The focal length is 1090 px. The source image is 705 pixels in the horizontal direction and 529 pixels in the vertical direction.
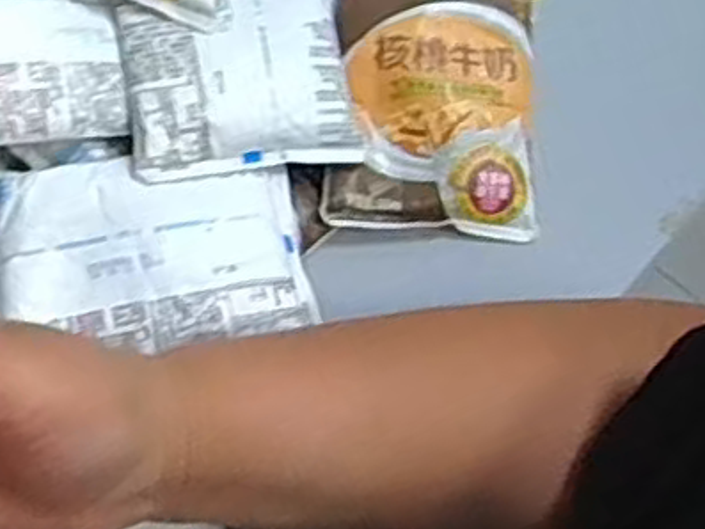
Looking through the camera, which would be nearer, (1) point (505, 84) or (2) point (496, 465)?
(2) point (496, 465)

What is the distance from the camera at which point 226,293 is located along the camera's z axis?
1.442 feet

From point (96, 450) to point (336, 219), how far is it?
7.09 inches

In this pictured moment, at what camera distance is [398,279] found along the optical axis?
49.8cm

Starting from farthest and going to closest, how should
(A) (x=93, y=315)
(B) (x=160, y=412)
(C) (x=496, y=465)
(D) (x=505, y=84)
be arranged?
(D) (x=505, y=84) > (A) (x=93, y=315) > (C) (x=496, y=465) > (B) (x=160, y=412)

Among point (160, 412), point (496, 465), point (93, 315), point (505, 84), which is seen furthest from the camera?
point (505, 84)

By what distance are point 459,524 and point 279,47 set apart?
8.19 inches

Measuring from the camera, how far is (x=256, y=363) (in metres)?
0.370

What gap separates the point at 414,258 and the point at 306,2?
0.122 meters

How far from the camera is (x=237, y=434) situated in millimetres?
354

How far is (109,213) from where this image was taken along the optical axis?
44.1cm

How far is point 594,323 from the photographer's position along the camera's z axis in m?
0.395

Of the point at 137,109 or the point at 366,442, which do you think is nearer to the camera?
the point at 366,442

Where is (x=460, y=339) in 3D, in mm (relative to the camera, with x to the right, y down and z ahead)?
(38, 27, 387)

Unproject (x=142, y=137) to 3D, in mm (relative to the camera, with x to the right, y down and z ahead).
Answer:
(-84, -51, 445)

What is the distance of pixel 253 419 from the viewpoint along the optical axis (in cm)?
35.6

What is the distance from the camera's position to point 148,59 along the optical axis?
451 millimetres

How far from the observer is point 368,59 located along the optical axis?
18.89 inches

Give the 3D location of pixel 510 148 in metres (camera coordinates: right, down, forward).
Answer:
(0.070, -0.051, 0.480)

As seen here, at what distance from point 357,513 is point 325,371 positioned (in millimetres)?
53

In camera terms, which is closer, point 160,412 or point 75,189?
point 160,412

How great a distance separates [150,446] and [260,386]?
4.2 centimetres
